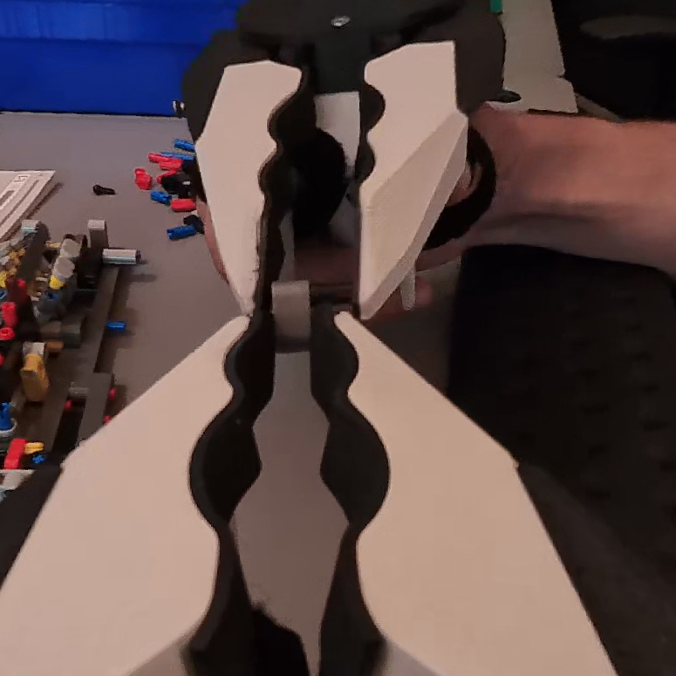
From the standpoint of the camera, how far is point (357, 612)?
0.073m

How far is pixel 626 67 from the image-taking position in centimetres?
102.4

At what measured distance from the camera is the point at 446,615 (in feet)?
0.241

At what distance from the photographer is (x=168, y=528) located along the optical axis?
0.271ft

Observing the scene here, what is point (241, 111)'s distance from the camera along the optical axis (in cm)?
20.0
